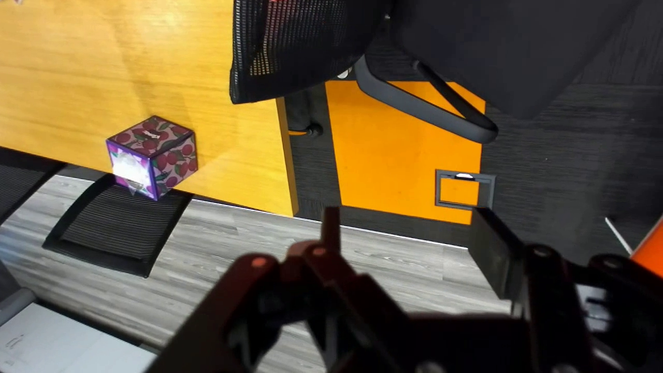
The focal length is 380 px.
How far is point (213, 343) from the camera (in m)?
0.084
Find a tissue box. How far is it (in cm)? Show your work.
Pixel: (153, 148)
Edges: (116, 177), (194, 138)
Span in the image = √((194 - 116)² + (177 - 138)²) = 87 px
Actual span ≈ 18.4 cm
Distance from the camera = focal length × actual span / span in the image = 380 × 18.4 / 87 = 80.4 cm
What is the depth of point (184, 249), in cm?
254.3
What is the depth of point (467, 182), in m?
1.528
